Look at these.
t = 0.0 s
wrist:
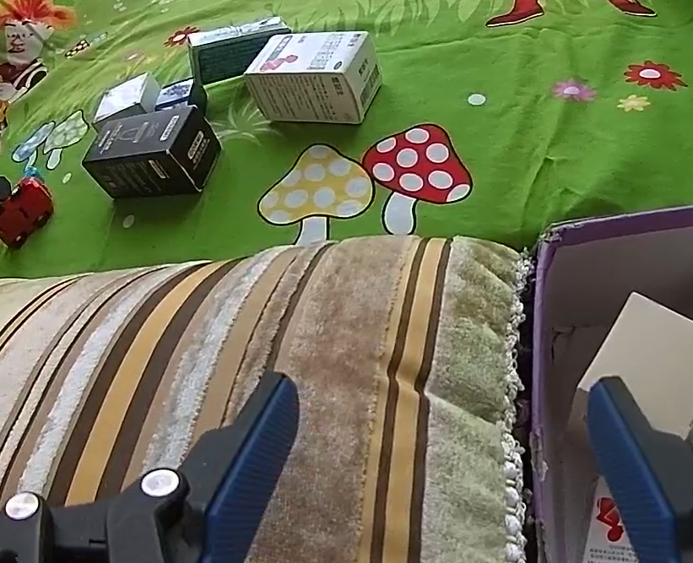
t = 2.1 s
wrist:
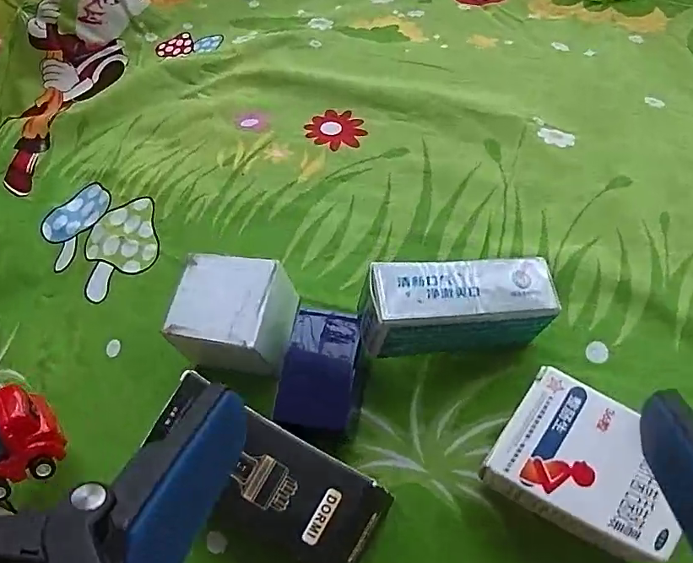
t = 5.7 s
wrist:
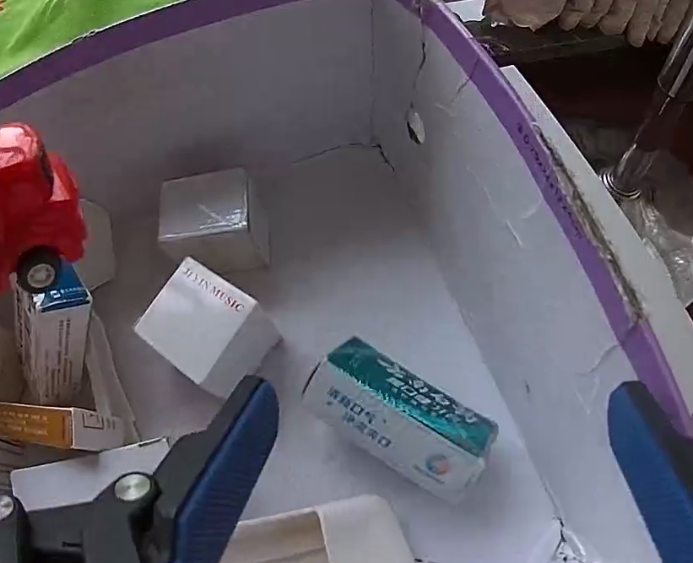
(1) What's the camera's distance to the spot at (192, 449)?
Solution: roughly 9.1 cm
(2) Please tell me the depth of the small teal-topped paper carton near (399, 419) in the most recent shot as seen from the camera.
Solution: roughly 18.1 cm
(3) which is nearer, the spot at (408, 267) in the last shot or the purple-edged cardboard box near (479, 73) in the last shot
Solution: the purple-edged cardboard box near (479, 73) in the last shot
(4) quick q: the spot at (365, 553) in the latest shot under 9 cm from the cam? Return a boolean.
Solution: false
